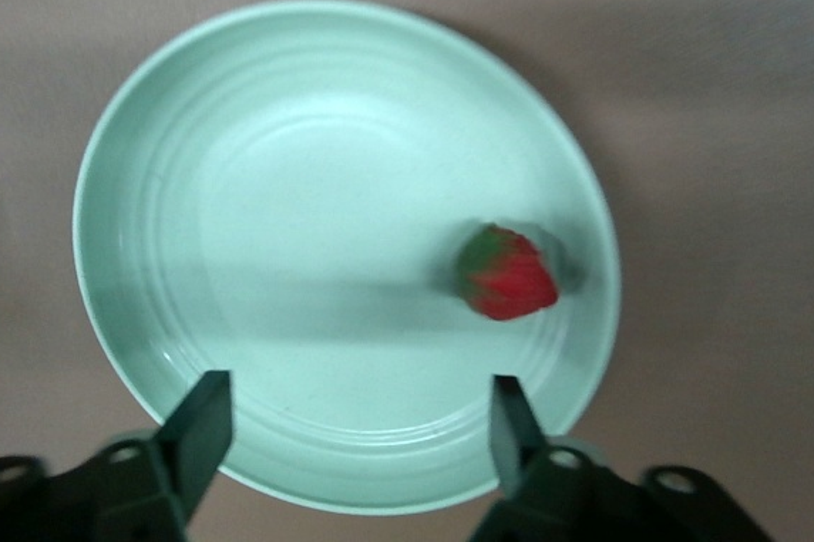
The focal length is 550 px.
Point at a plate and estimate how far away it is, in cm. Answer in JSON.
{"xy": [164, 201], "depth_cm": 21.4}
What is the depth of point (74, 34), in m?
0.210
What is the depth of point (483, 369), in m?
0.215
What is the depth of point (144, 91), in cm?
18.8
